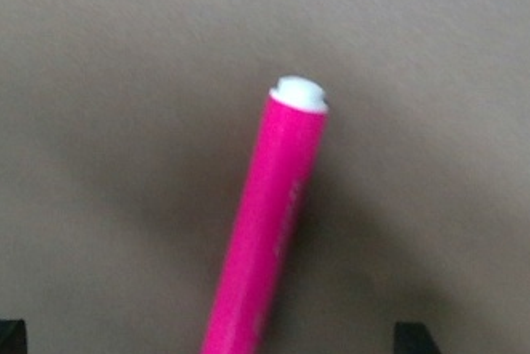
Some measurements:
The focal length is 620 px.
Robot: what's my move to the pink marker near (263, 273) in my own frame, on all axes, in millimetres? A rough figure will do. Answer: Right by 13 millimeters / up by 16 millimeters / forward by 2 millimeters
